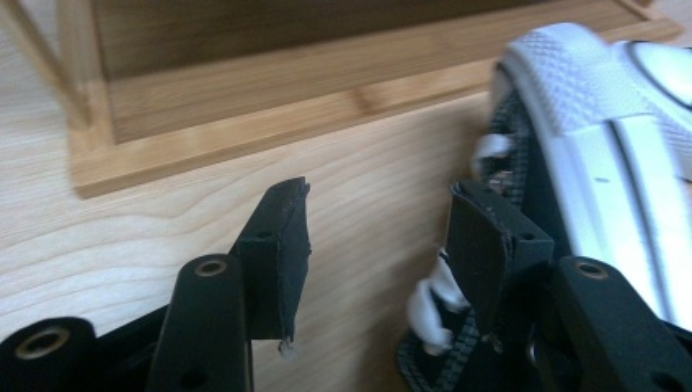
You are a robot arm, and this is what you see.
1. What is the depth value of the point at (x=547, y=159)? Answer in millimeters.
124 millimeters.
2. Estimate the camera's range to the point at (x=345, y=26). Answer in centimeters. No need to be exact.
The depth is 26 centimeters.
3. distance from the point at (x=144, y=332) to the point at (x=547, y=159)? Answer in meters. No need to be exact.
About 0.13 meters apart.
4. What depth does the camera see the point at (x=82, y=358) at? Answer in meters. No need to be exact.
Around 0.05 meters.
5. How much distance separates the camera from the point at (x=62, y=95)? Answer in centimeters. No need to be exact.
That's 16 centimeters.
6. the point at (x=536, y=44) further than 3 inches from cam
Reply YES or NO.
YES
